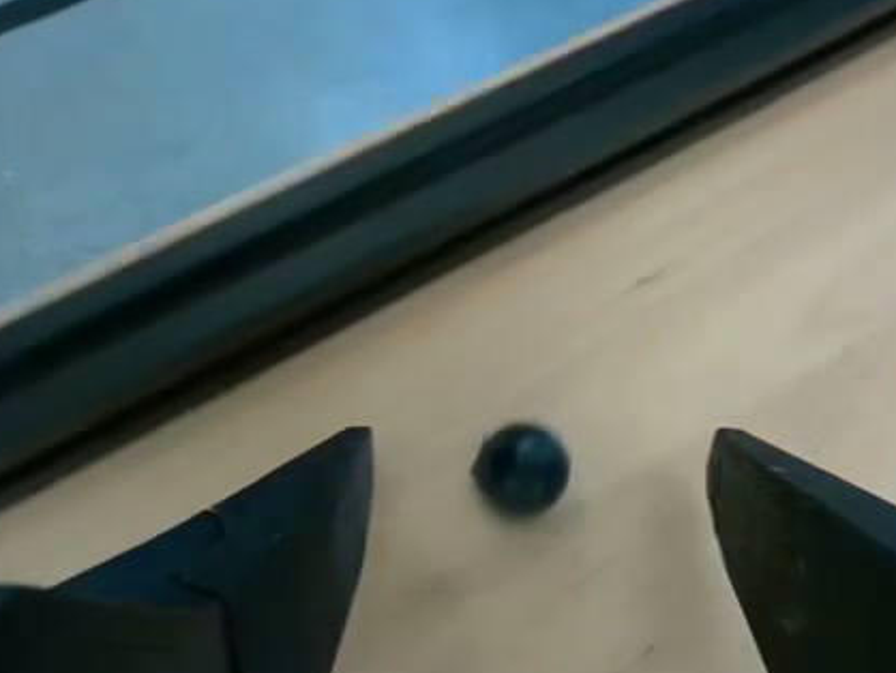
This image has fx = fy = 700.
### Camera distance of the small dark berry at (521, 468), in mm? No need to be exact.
~109 mm

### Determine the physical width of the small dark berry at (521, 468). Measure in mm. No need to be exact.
~15 mm

